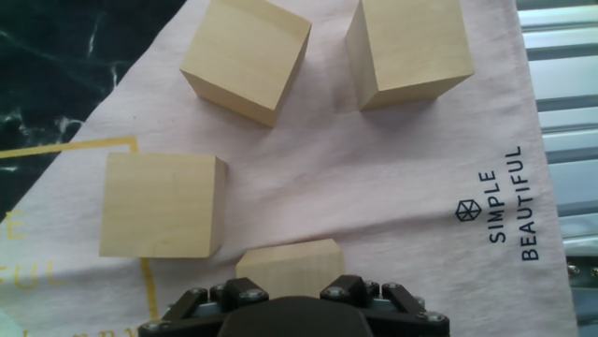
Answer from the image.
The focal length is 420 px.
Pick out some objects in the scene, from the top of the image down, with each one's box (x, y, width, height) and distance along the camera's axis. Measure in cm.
1. wooden block: [180, 0, 131, 127]; 24.8 cm
2. wooden block: [346, 0, 129, 110]; 25.6 cm
3. wooden block: [100, 153, 126, 104]; 23.8 cm
4. wooden block: [236, 240, 109, 59]; 24.3 cm

